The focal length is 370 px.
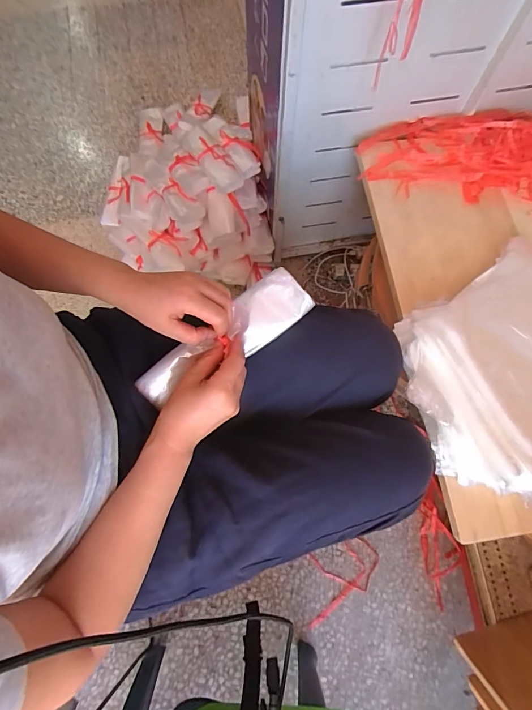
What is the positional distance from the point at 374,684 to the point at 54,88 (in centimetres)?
183.9

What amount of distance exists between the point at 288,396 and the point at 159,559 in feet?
0.760

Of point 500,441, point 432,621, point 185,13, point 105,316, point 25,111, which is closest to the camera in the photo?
point 500,441

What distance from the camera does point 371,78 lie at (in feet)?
1.926

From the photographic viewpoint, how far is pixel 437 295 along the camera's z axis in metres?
0.585

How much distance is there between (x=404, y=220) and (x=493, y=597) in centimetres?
68.4

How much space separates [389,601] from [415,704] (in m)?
0.184

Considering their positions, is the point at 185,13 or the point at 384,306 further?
the point at 185,13

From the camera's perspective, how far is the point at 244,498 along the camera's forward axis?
0.422 metres

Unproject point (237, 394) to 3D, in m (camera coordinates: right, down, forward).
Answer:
(-0.030, 0.043, 0.398)

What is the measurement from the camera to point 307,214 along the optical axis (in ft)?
2.914

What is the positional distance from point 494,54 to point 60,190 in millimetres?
1080

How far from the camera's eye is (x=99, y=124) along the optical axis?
116.9cm

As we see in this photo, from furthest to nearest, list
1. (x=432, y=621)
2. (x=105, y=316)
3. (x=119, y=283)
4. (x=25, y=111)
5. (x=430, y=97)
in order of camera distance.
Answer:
(x=25, y=111)
(x=432, y=621)
(x=430, y=97)
(x=105, y=316)
(x=119, y=283)

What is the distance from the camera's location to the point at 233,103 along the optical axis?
1212 millimetres

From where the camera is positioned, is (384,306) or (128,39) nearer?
(384,306)

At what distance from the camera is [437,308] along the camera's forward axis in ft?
1.807

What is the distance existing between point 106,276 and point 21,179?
0.962m

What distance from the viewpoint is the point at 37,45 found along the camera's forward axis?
4.075 ft

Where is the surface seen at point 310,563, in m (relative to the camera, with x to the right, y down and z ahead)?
(0.100, 0.465, 0.831)

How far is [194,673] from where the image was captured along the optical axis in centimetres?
76.2

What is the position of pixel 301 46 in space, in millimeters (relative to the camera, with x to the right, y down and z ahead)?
(50, -427, 515)

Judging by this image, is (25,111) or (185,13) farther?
(185,13)
